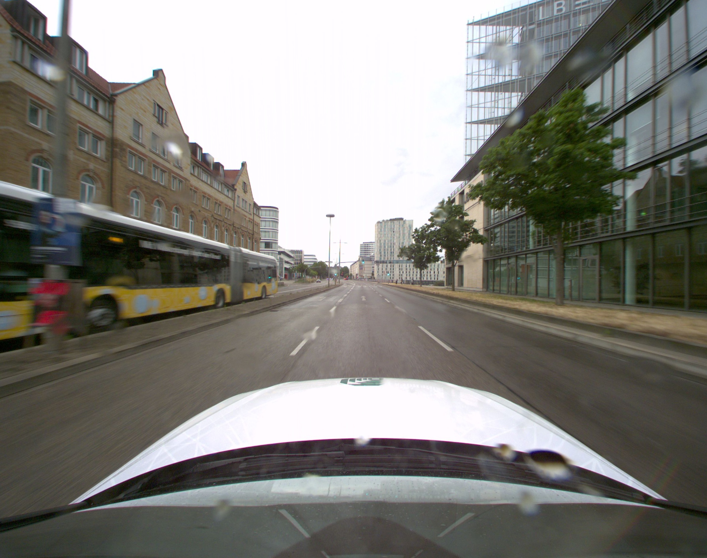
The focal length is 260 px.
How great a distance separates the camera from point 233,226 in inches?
1693

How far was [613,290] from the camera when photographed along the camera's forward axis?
19.9 meters

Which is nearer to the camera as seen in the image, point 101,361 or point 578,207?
point 101,361

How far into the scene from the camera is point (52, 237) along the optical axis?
15.6ft

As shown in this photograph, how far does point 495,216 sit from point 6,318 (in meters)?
34.8

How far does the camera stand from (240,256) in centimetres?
1533

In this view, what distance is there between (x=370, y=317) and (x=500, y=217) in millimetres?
24955

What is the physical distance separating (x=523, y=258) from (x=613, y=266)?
7.55 metres

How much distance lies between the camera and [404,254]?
143 feet

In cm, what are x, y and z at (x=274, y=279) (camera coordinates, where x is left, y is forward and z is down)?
(676, 2136, 21)

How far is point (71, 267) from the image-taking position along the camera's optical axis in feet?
16.4

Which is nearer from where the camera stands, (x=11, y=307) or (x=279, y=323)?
(x=11, y=307)

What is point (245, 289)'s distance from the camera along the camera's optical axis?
15.9 m

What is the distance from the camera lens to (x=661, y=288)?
62.1 feet

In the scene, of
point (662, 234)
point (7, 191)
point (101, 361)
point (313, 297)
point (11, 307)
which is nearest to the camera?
point (101, 361)

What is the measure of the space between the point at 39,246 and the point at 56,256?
52cm

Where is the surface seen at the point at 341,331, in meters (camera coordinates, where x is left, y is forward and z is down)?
(0.50, 7.81, 1.59)

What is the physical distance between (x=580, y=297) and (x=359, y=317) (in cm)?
1718

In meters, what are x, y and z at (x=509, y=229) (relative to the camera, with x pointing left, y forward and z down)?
(-15.66, 27.44, -4.92)

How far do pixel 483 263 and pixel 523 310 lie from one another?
2467cm

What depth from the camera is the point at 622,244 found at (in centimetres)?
1535

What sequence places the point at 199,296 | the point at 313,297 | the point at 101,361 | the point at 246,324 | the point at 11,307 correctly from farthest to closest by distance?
the point at 313,297 → the point at 199,296 → the point at 246,324 → the point at 11,307 → the point at 101,361

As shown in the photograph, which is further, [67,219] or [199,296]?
[199,296]
